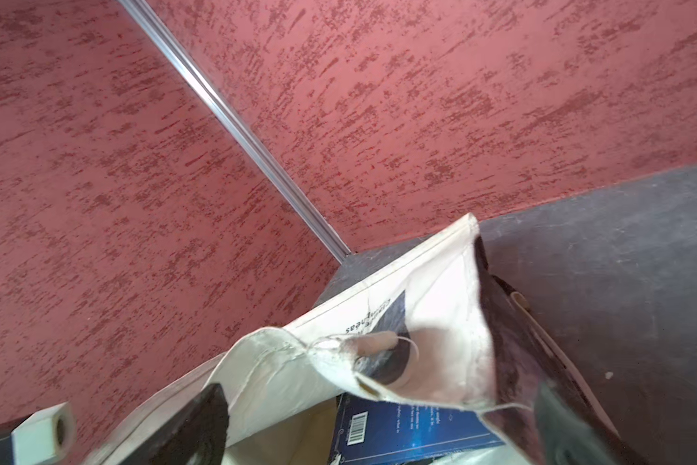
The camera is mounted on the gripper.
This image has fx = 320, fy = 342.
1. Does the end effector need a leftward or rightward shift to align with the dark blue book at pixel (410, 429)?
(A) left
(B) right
B
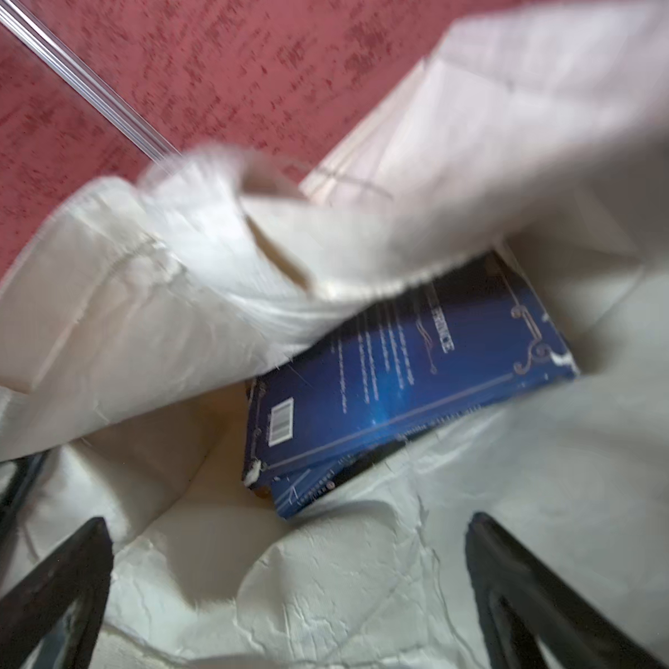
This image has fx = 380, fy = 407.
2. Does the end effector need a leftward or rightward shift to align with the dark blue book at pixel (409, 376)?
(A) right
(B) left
A
